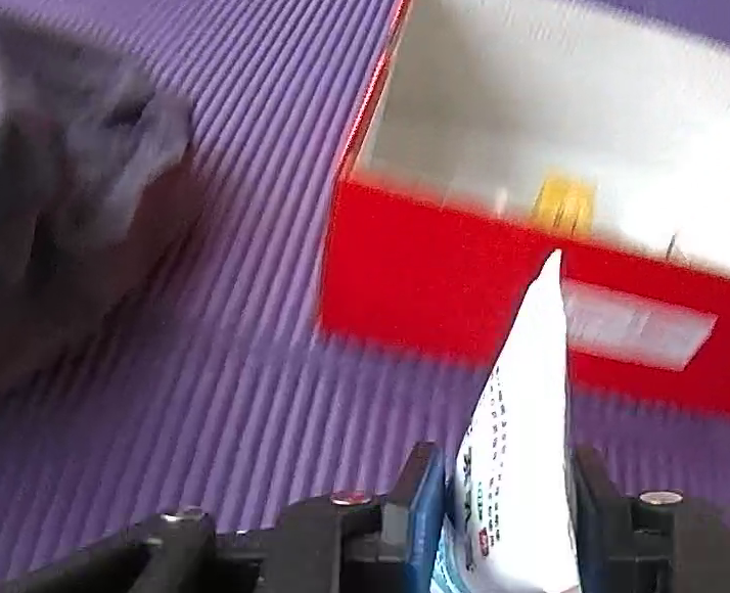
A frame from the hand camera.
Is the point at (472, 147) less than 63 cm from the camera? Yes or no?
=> Yes
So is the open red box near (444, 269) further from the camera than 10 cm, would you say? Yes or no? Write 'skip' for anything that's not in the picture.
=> Yes
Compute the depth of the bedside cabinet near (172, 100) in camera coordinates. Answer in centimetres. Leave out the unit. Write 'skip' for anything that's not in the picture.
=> skip
